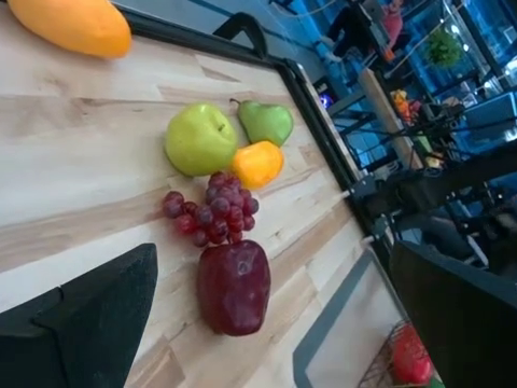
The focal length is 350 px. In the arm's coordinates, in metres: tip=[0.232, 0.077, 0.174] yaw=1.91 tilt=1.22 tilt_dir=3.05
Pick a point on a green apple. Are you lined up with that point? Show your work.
Green apple: pixel (201, 135)
Spot straight below the gripper: (25, 361)
Offset right in the image ≈ 0.071 m
Offset up in the image ≈ 0.219 m
Image right, in the arm's axes = (cos(yaw), sin(yaw)) = (cos(1.91), sin(1.91)) = (-0.333, 0.943)
Image up, in the arm's axes = (-sin(yaw), cos(yaw)) = (-0.943, -0.333)
Move = offset right × image right + offset up × image up = 0.071 × (-0.333, 0.943) + 0.219 × (-0.943, -0.333) = (-0.230, -0.006) m
Target = tip + move = (0.232, 0.077) + (-0.230, -0.006) = (0.002, 0.071) m
Distance to move = √((-0.230)² + (-0.006)²) = 0.230 m
Lined up (within 0.02 m)? 0.230 ≥ 0.02, so no
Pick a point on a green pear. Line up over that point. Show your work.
Green pear: pixel (266, 119)
Spot straight below the gripper: (25, 361)
Offset right in the image ≈ 0.185 m
Offset up in the image ≈ 0.353 m
Image right, in the arm's axes = (cos(yaw), sin(yaw)) = (cos(1.91), sin(1.91)) = (-0.333, 0.943)
Image up, in the arm's axes = (-sin(yaw), cos(yaw)) = (-0.943, -0.333)
Move = offset right × image right + offset up × image up = 0.185 × (-0.333, 0.943) + 0.353 × (-0.943, -0.333) = (-0.394, 0.057) m
Target = tip + move = (0.232, 0.077) + (-0.394, 0.057) = (-0.162, 0.134) m
Distance to move = √((-0.394)² + 0.057²) = 0.398 m
Lined up already (within 0.02 m)? 0.398 ≥ 0.02, so no
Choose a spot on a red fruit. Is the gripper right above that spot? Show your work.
Red fruit: pixel (185, 224)
Spot straight below the gripper: (25, 361)
Offset right in the image ≈ 0.088 m
Offset up in the image ≈ 0.131 m
Image right, in the arm's axes = (cos(yaw), sin(yaw)) = (cos(1.91), sin(1.91)) = (-0.333, 0.943)
Image up, in the arm's axes = (-sin(yaw), cos(yaw)) = (-0.943, -0.333)
Move = offset right × image right + offset up × image up = 0.088 × (-0.333, 0.943) + 0.131 × (-0.943, -0.333) = (-0.153, 0.039) m
Target = tip + move = (0.232, 0.077) + (-0.153, 0.039) = (0.079, 0.116) m
Distance to move = √((-0.153)² + 0.039²) = 0.158 m
Lined up (within 0.02 m)? 0.158 ≥ 0.02, so no
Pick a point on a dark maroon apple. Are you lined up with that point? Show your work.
Dark maroon apple: pixel (233, 280)
Spot straight below the gripper: (25, 361)
Offset right in the image ≈ 0.121 m
Offset up in the image ≈ 0.078 m
Image right, in the arm's axes = (cos(yaw), sin(yaw)) = (cos(1.91), sin(1.91)) = (-0.333, 0.943)
Image up, in the arm's axes = (-sin(yaw), cos(yaw)) = (-0.943, -0.333)
Move = offset right × image right + offset up × image up = 0.121 × (-0.333, 0.943) + 0.078 × (-0.943, -0.333) = (-0.114, 0.088) m
Target = tip + move = (0.232, 0.077) + (-0.114, 0.088) = (0.118, 0.165) m
Distance to move = √((-0.114)² + 0.088²) = 0.144 m
Lined up (within 0.02 m)? 0.144 ≥ 0.02, so no
